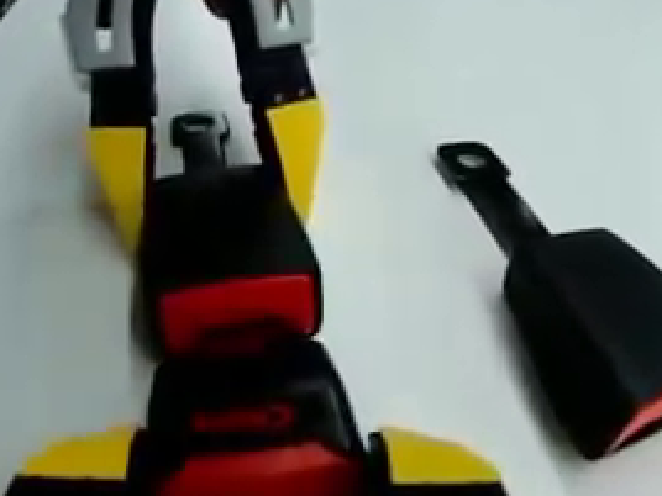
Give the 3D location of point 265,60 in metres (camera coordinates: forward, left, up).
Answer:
(0.181, 0.023, 0.069)

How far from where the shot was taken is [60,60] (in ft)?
1.072

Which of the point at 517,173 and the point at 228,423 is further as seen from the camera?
the point at 517,173

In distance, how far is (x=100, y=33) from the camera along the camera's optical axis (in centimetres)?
16.8

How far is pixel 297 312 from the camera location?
143 millimetres

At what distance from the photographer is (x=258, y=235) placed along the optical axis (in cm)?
15.1

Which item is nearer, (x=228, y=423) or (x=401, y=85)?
(x=228, y=423)

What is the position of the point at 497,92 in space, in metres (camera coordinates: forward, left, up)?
(0.298, -0.104, 0.092)

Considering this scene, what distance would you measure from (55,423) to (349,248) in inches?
4.67

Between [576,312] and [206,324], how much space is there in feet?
0.343

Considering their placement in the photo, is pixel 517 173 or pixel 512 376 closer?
pixel 512 376

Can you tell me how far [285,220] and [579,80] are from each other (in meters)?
0.275

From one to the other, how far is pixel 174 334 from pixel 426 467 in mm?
76

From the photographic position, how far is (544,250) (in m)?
0.163

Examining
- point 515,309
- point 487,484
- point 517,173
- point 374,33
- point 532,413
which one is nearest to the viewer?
point 487,484

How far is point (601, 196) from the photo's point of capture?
8.91 inches

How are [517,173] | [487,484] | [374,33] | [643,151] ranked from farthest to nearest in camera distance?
[374,33], [643,151], [517,173], [487,484]

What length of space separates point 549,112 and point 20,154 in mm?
298

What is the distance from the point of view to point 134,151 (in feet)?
0.556

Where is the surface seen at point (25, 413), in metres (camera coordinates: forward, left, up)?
(0.133, 0.090, -0.053)

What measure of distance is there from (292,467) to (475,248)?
0.122 metres

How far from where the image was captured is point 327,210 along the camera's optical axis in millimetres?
210

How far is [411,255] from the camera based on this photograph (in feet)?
0.633
